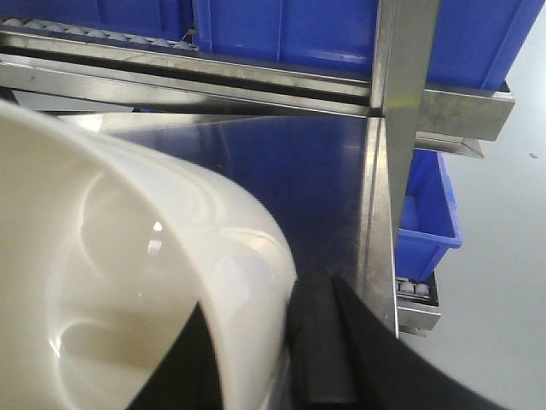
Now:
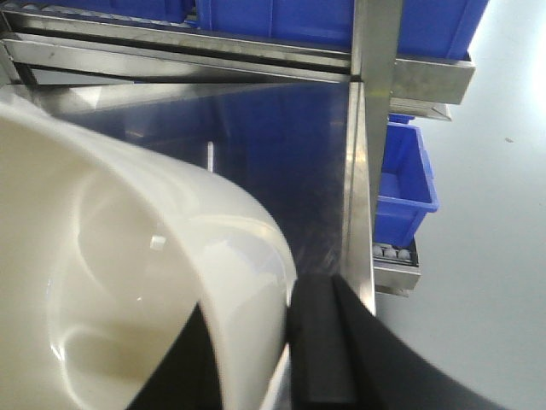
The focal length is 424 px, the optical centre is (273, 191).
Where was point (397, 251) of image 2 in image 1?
[415, 285]
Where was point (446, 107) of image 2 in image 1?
[478, 142]
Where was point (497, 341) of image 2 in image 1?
[523, 387]
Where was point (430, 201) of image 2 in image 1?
[453, 235]
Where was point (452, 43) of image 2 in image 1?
[488, 73]
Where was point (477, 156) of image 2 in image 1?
[499, 177]
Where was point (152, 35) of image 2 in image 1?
[144, 57]
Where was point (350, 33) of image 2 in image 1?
[370, 59]
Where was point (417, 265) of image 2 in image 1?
[437, 303]
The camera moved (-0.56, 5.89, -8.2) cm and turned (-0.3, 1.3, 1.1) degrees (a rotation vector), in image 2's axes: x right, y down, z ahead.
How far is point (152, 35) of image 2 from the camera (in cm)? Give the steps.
Match in image 1: (144, 57)
Lens distortion: small
Corrected for the turn = (144, 57) rotated by (0.3, -1.3, -1.1) degrees = (131, 56)
Disparity in x = 131 - 152 = -21 px
Pixels from centre = 131 - 273 = -142 px
Depth = (focal length × move right - pixels from centre × move ahead) / disparity = (424 × (-0.56) - (-142) × (-8.2)) / (-21) = (-237.44 - 1164.4) / (-21) = -1401.84 / (-21) = 66.8 cm
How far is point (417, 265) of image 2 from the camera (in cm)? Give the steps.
Match in image 1: (437, 303)
Lens distortion: small
Corrected for the turn = (437, 303) rotated by (0.3, -1.3, -1.1) degrees = (428, 297)
Disparity in y = 297 - 265 = 32 px
Pixels from centre = 297 - 191 = 106 px
Depth = (focal length × move down - pixels from centre × move ahead) / disparity = (424 × 5.89 - 106 × (-8.2)) / 32 = (2497.36 - (-869.2)) / 32 = 3366.56 / 32 = 105.2 cm
